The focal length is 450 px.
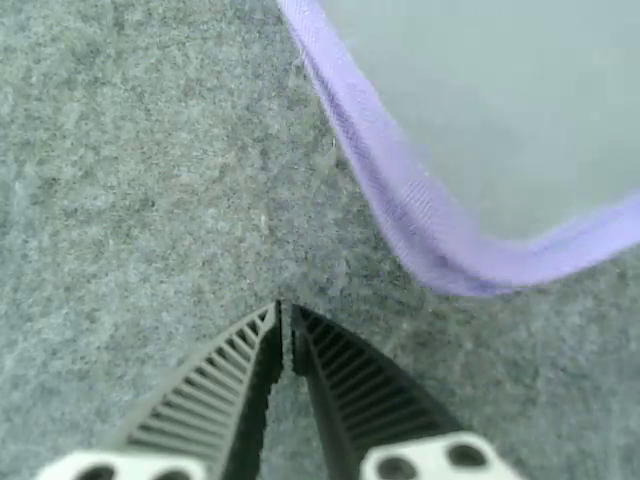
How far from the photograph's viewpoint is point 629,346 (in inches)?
6.32

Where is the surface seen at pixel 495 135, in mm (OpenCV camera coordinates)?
(69, -41, 176)

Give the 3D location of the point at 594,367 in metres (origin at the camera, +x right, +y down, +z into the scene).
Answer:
(0.096, 0.044, 0.157)

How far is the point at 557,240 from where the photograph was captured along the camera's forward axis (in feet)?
0.536

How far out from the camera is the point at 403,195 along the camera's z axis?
156 millimetres

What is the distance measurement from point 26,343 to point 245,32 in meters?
0.136

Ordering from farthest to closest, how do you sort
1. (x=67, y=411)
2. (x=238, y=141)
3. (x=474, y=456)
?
1. (x=238, y=141)
2. (x=67, y=411)
3. (x=474, y=456)

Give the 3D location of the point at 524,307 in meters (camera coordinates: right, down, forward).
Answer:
(0.073, 0.024, 0.161)

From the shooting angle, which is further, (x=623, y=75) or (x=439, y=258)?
(x=623, y=75)

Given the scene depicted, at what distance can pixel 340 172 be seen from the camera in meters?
0.168

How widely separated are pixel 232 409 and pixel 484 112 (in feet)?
0.489

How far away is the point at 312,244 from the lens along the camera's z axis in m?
0.159

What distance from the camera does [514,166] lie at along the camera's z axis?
173 mm

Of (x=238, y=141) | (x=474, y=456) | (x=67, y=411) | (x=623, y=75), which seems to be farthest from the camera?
(x=623, y=75)

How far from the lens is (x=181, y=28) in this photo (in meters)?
0.178

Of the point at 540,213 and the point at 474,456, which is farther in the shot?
the point at 540,213

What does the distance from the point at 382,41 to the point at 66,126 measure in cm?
12.5

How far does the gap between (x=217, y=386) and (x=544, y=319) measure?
4.76 inches

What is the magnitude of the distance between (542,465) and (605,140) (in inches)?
4.91

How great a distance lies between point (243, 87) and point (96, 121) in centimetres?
5.5

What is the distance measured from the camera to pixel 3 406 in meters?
0.136

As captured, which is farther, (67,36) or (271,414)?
(67,36)

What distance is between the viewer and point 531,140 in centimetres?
17.7
